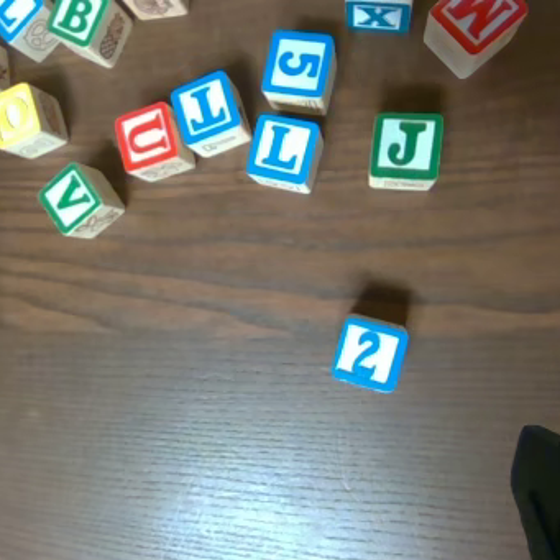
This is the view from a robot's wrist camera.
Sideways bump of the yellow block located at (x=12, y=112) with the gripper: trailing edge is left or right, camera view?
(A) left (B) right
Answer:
B
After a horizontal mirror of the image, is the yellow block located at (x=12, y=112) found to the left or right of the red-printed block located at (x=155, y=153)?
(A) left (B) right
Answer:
B
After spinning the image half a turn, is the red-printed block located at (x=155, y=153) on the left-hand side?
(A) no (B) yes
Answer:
A
